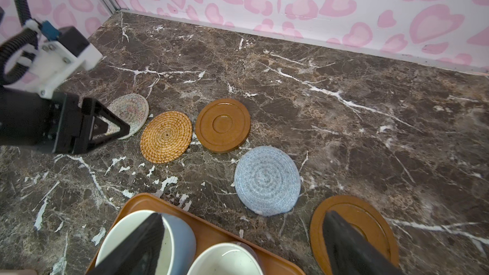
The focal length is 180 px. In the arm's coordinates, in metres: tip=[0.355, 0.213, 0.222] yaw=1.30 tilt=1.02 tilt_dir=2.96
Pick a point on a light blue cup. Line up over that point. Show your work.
Light blue cup: at (178, 245)
Where the gripper would land: (260, 231)
Gap right in the image ≈ -0.082 m
Gap up in the image ≈ -0.014 m
Image right, in the arm's axes = (cos(yaw), sin(yaw)) = (cos(1.30), sin(1.30)) = (0.267, 0.964)
Image up, in the arm's axes = (-sin(yaw), cos(yaw)) = (-0.964, 0.267)
Move = gap right · image right + gap up · image up = -0.082 · (0.267, 0.964) + (-0.014) · (-0.964, 0.267) = (-0.008, -0.083) m
New position = tip + move = (0.355, 0.213) + (-0.008, -0.083) = (0.347, 0.130) m
Distance to move = √((-0.008)² + (-0.083)²) = 0.083 m
Lined up before the move (within 0.02 m)? 0.083 ≥ 0.02, so no
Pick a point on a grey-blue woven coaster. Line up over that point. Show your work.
Grey-blue woven coaster: at (268, 184)
Where the gripper would land: (260, 231)
Gap right in the image ≈ 0.016 m
Gap up in the image ≈ 0.061 m
Image right, in the arm's axes = (cos(yaw), sin(yaw)) = (cos(1.30), sin(1.30)) = (0.267, 0.964)
Image up, in the arm's axes = (-sin(yaw), cos(yaw)) = (-0.964, 0.267)
Move = gap right · image right + gap up · image up = 0.016 · (0.267, 0.964) + 0.061 · (-0.964, 0.267) = (-0.055, 0.032) m
New position = tip + move = (0.355, 0.213) + (-0.055, 0.032) = (0.300, 0.245) m
Distance to move = √((-0.055)² + 0.032²) = 0.064 m
Lined up before the move (within 0.02 m)? 0.064 ≥ 0.02, so no
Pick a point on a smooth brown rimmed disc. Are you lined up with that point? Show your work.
Smooth brown rimmed disc: at (224, 118)
Where the gripper would land: (260, 231)
Gap right in the image ≈ -0.060 m
Gap up in the image ≈ 0.182 m
Image right, in the arm's axes = (cos(yaw), sin(yaw)) = (cos(1.30), sin(1.30)) = (0.267, 0.964)
Image up, in the arm's axes = (-sin(yaw), cos(yaw)) = (-0.964, 0.267)
Move = gap right · image right + gap up · image up = -0.060 · (0.267, 0.964) + 0.182 · (-0.964, 0.267) = (-0.191, -0.009) m
New position = tip + move = (0.355, 0.213) + (-0.191, -0.009) = (0.164, 0.204) m
Distance to move = √((-0.191)² + (-0.009)²) = 0.191 m
Lined up (within 0.02 m)? 0.191 ≥ 0.02, so no
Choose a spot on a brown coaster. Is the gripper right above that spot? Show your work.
Brown coaster: at (167, 133)
Where the gripper would land: (260, 231)
Gap right in the image ≈ -0.174 m
Gap up in the image ≈ 0.161 m
Image right, in the arm's axes = (cos(yaw), sin(yaw)) = (cos(1.30), sin(1.30)) = (0.267, 0.964)
Image up, in the arm's axes = (-sin(yaw), cos(yaw)) = (-0.964, 0.267)
Move = gap right · image right + gap up · image up = -0.174 · (0.267, 0.964) + 0.161 · (-0.964, 0.267) = (-0.202, -0.125) m
New position = tip + move = (0.355, 0.213) + (-0.202, -0.125) = (0.153, 0.088) m
Distance to move = √((-0.202)² + (-0.125)²) = 0.238 m
Lined up (within 0.02 m)? 0.238 ≥ 0.02, so no
